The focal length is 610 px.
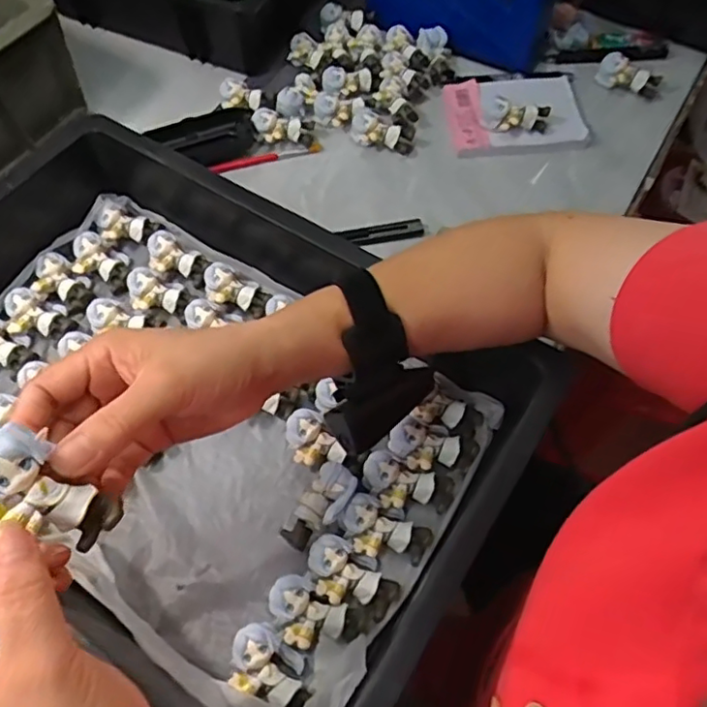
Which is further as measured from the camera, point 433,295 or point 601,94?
point 601,94

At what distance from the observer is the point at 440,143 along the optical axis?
54.6 cm

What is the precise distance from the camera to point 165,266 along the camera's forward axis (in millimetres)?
497

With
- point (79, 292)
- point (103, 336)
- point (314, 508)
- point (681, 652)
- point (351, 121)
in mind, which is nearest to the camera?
point (681, 652)

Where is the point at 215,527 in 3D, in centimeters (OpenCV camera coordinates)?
(-9.4, 11.9, 41.6)

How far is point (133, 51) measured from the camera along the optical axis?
620mm

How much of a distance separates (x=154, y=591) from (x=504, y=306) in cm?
28.5

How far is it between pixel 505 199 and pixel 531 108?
76mm

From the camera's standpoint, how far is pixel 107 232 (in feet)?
1.67

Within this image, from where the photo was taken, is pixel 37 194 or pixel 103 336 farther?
pixel 37 194

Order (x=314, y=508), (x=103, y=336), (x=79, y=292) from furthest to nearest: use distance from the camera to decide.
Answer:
(x=79, y=292) → (x=314, y=508) → (x=103, y=336)

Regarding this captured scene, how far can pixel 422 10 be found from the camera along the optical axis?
1.793 feet

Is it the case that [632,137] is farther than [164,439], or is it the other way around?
[632,137]

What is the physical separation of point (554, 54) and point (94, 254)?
43.3 centimetres

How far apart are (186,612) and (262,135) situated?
0.41 meters

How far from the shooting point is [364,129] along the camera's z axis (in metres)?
0.54

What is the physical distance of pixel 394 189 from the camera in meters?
0.54

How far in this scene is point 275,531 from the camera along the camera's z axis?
0.41 metres

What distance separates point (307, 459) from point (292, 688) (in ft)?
0.45

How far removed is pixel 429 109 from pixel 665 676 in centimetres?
47.7

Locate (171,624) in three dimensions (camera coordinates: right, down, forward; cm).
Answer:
(-11.5, 17.2, 38.6)

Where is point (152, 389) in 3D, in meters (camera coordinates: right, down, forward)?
(-0.089, 0.016, 0.269)

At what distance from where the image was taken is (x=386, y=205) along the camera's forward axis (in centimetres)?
53.3
